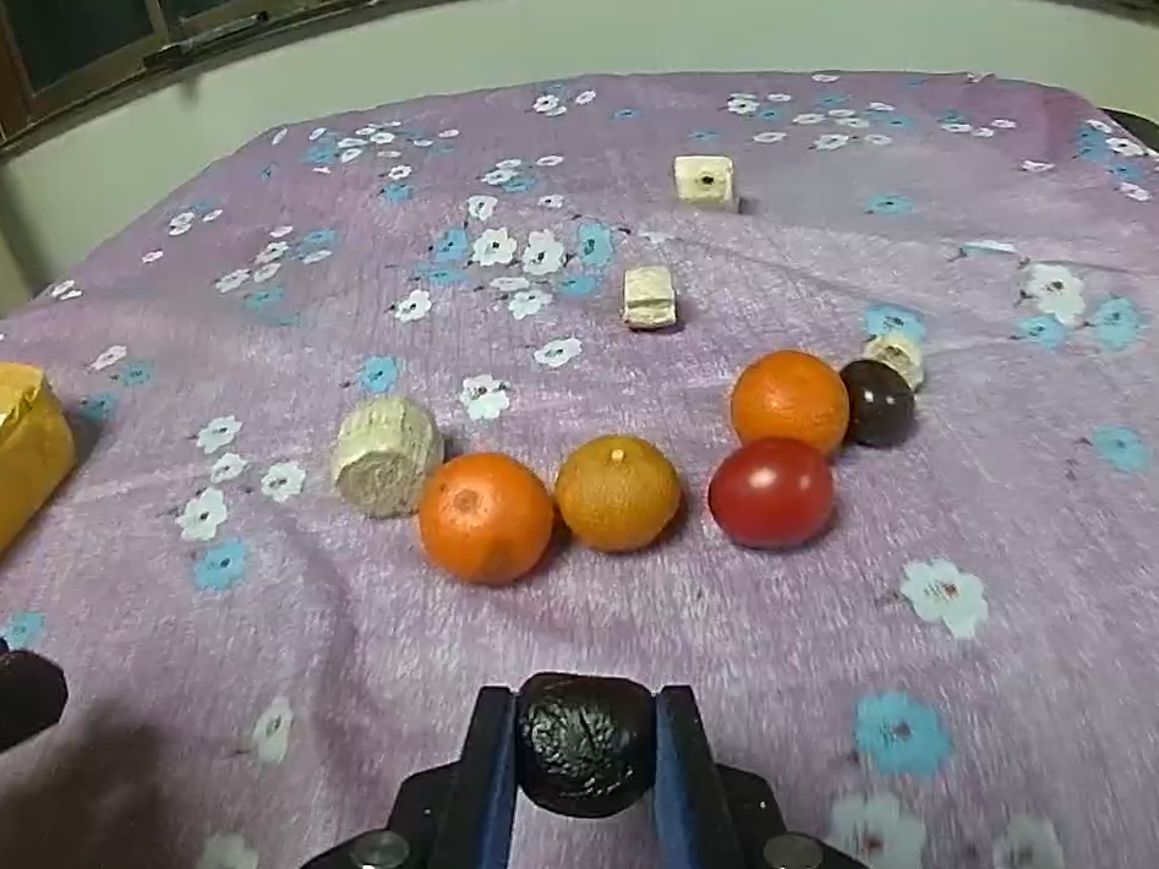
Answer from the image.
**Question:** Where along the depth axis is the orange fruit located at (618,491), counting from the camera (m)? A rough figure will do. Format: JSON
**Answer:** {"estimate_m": 0.18}

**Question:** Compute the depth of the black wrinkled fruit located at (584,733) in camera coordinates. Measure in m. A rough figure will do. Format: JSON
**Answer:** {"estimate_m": 0.10}

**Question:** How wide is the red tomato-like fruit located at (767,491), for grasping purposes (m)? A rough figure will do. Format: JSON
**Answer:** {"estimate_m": 0.03}

